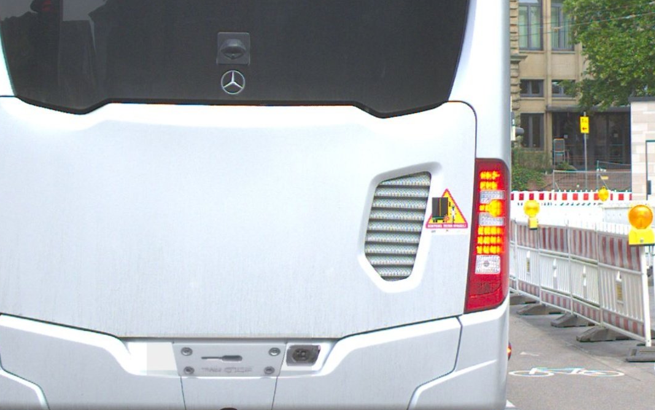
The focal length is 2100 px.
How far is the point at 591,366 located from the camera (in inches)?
672

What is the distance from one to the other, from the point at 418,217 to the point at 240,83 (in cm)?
97

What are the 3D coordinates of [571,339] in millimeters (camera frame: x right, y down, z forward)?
(2331, 1280, 20037)

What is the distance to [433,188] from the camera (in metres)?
9.22

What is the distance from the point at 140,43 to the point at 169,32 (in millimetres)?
134

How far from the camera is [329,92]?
30.0ft

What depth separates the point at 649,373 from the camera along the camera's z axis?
1643 centimetres

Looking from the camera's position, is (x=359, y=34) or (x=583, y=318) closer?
(x=359, y=34)

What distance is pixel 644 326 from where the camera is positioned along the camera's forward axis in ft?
60.6

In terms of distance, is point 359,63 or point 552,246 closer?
point 359,63

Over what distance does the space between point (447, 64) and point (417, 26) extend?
22 centimetres

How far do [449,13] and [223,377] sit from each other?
1.86 metres

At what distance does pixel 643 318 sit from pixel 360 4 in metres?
9.90

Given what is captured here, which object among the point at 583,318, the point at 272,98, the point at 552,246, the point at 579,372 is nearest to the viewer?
the point at 272,98

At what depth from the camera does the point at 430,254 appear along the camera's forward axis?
9.27 metres

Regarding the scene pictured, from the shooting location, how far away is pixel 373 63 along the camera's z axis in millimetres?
9157

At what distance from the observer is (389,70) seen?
9169mm

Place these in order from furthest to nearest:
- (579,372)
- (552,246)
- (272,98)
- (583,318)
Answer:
(552,246)
(583,318)
(579,372)
(272,98)

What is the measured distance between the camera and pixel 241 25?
915 centimetres

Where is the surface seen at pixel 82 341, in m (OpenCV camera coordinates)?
(-1.06, 0.59, 9.19)

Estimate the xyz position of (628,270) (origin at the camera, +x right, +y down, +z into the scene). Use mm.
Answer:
(2746, 590, 19084)

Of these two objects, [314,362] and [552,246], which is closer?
[314,362]

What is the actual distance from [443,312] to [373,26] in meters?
1.28
